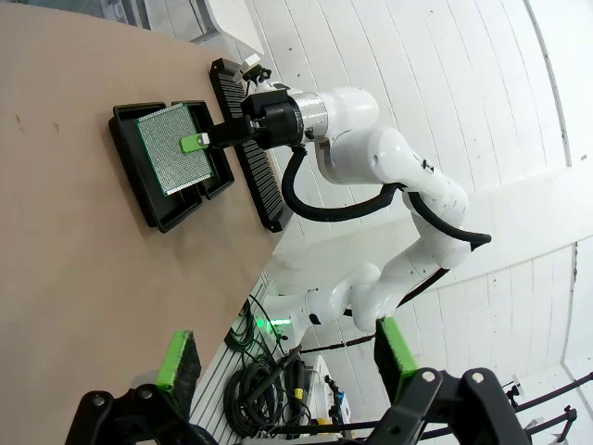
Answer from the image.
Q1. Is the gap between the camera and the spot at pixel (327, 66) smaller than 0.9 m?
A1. Nope.

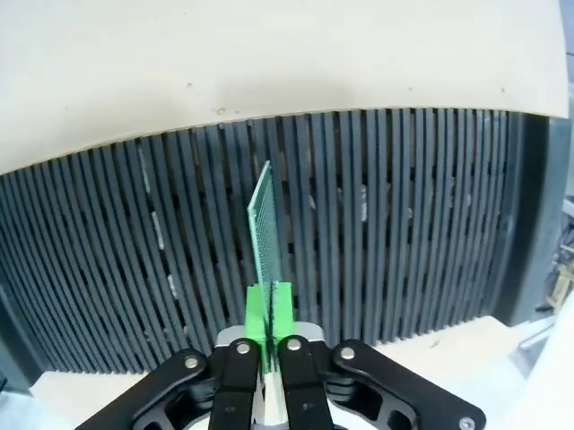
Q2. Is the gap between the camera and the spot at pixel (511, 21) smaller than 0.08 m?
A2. Nope.

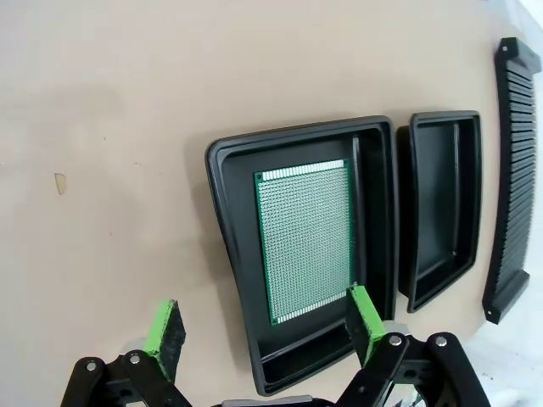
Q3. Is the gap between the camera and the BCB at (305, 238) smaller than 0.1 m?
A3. Nope.

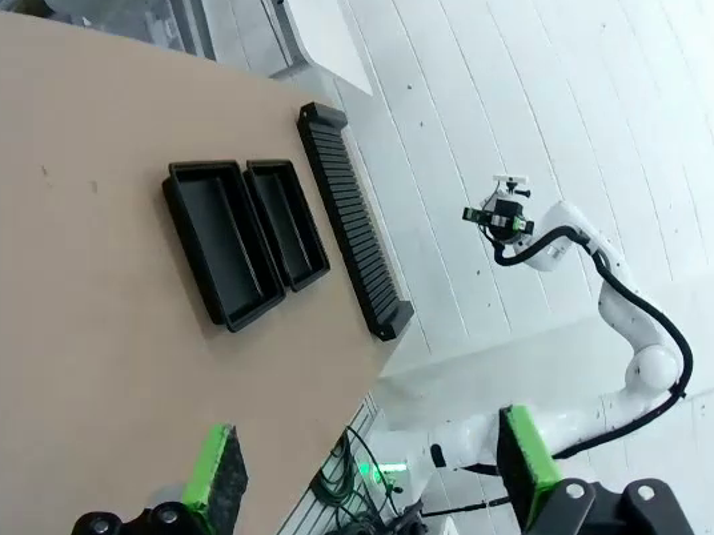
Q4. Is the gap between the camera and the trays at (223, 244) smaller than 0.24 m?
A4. Nope.

